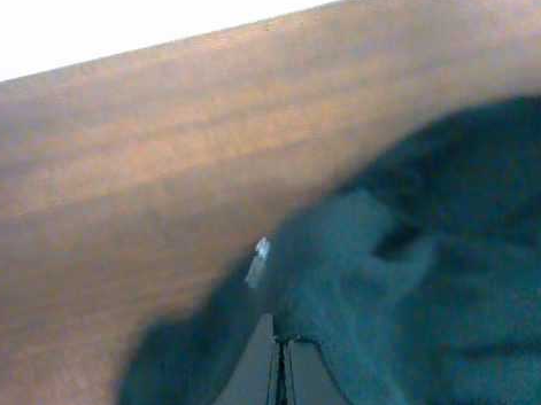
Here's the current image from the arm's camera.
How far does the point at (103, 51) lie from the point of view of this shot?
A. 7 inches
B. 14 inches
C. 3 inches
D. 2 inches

B

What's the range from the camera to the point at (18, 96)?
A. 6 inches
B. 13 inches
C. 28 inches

B

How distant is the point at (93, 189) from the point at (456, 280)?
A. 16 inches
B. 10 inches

B

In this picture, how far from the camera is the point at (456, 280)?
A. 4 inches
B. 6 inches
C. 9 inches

C

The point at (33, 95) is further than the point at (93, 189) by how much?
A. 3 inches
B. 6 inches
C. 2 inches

C

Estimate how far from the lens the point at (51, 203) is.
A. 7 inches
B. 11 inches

B

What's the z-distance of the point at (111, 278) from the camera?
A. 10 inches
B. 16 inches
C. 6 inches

A

